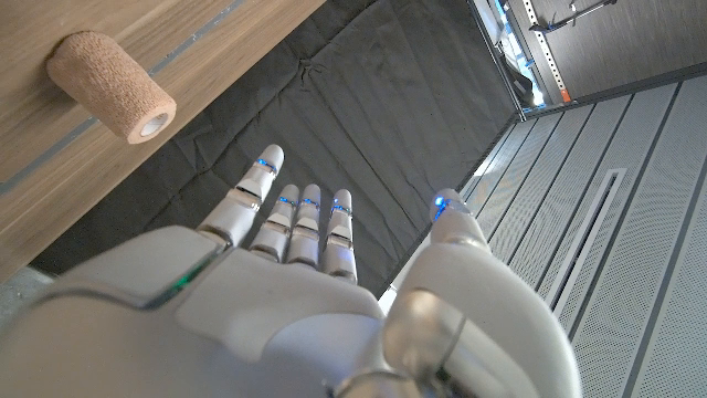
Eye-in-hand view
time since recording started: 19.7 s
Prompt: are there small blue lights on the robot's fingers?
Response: yes, there are small blue lights on the fingers.

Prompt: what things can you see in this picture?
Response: i can see a silver robot hand, a tan textured roll, a wooden surface, a dark fabric sheet and grey perforated panels.

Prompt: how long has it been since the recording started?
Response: it's been 19.7 s since the recording started.

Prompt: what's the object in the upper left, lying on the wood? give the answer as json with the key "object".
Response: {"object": "tan textured roll"}

Prompt: Which is farther out, the tan cork-like cup at <111, 85> or pixel <61, 144>?
Response: pixel <61, 144>

Prompt: Could you estimate how far pixel <105, 14> is from the camera, in inches? A rough figure will do.
Response: 9

Prompt: What's the 3D distance the tan cork-like cup at <111, 85> to the desk at <66, 177>, in inches? A rough figure will do.
Response: 10

Prompt: What depth does the camera see the desk at <66, 177> at, in inches? A rough figure will do.
Response: 14

